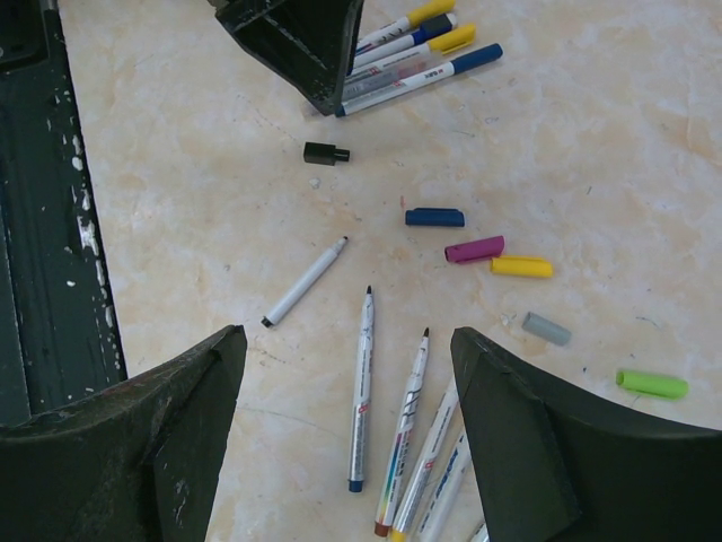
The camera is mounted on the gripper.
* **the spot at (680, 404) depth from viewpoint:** 11.7 inches
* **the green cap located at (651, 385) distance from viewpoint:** 11.5 inches
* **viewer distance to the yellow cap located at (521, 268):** 12.1 inches
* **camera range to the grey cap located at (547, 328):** 11.8 inches
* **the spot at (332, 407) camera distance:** 11.8 inches
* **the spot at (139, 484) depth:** 3.0 inches
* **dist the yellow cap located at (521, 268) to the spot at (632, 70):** 7.7 inches
